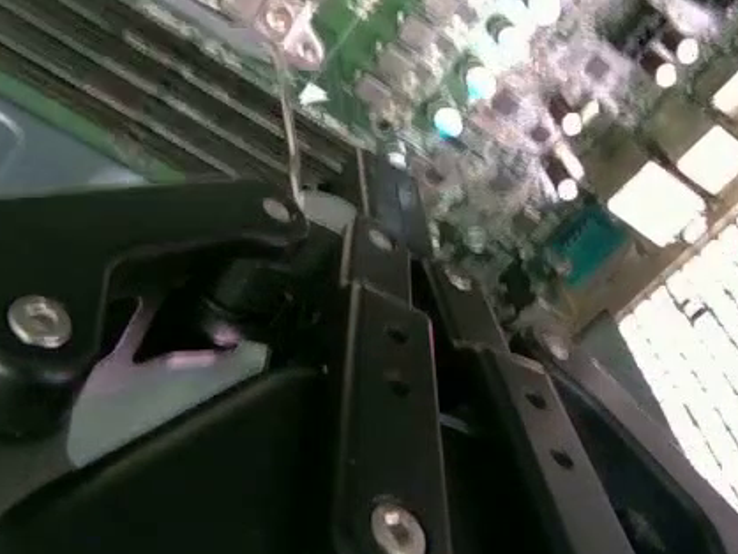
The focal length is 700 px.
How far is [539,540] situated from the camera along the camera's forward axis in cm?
7.7

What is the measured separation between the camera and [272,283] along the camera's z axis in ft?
0.36

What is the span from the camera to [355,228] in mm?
120

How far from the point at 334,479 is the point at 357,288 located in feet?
0.12

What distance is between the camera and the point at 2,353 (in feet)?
0.22

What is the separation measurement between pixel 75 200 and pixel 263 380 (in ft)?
0.12

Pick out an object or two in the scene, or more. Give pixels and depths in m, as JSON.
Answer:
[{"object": "metal socket bracket", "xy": [276, 2], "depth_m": 0.184}]

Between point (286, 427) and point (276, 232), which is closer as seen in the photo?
point (286, 427)

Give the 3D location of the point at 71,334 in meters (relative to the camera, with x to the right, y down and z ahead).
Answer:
(-0.032, 0.006, 0.073)

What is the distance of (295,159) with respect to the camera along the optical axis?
0.21 m

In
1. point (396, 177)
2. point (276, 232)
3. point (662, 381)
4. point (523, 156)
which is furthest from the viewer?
point (523, 156)

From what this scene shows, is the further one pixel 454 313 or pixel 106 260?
pixel 454 313

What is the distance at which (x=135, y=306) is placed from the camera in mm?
97

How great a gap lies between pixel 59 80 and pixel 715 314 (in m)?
0.19

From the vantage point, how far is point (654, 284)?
0.21 m

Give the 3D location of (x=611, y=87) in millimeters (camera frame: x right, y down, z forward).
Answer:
(72, -57, 209)

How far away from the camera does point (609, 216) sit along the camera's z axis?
226 mm

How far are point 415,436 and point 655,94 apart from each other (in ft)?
0.56
